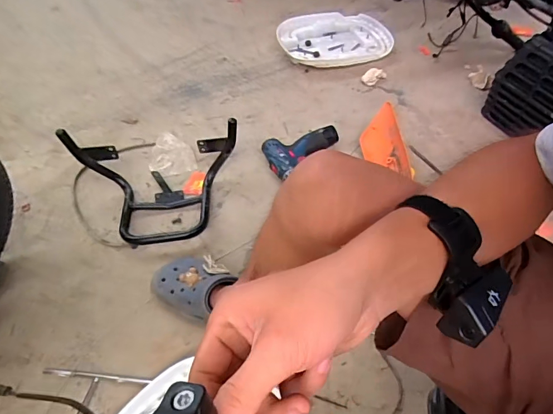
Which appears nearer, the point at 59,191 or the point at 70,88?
the point at 59,191

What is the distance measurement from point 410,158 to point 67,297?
0.78 metres

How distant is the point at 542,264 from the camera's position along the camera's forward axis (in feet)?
1.05

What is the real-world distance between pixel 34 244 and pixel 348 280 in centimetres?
82.4

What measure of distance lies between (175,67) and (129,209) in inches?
21.87

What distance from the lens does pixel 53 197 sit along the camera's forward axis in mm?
927

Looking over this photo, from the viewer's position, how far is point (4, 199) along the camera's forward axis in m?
0.76

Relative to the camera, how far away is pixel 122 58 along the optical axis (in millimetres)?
1268

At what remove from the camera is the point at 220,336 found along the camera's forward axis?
0.734 feet

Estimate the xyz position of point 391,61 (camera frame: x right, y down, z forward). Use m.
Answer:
(0.367, -0.457, 1.222)

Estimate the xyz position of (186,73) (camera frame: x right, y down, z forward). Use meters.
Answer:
(-0.248, -0.384, 1.211)

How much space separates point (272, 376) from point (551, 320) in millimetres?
254

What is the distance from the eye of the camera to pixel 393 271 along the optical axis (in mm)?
230

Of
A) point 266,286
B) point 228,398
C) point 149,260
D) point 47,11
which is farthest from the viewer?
point 47,11

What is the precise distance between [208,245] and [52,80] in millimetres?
725

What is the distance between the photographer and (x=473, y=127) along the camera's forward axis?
3.340 feet

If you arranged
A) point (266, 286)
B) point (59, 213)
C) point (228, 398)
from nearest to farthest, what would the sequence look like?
1. point (228, 398)
2. point (266, 286)
3. point (59, 213)

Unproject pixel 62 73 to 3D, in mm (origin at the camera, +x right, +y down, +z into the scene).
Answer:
(-583, -371, 1226)

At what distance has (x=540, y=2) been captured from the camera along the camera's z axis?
881 millimetres

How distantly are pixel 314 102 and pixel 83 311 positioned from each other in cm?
74.9

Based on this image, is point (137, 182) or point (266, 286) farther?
point (137, 182)

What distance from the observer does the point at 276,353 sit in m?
0.20
